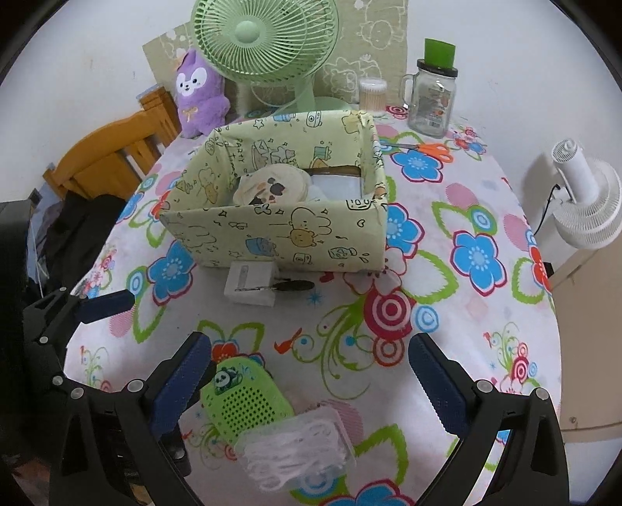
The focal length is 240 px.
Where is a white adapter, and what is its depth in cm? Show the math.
Location: (251, 282)
Edge pixels: (248, 304), (253, 261)
Size in the image = √((253 - 248)² + (304 - 261)²) = 43 px
True size ≈ 4.1 cm
Depth = focal length × true size / size in the image = 240 × 4.1 / 43 = 22.9 cm
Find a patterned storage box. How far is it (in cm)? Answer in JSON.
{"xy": [280, 238], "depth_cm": 18.9}
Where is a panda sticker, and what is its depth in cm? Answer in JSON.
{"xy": [227, 379], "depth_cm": 19.2}
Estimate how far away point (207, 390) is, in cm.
18.8
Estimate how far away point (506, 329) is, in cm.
18.2
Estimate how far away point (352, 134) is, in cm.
24.4
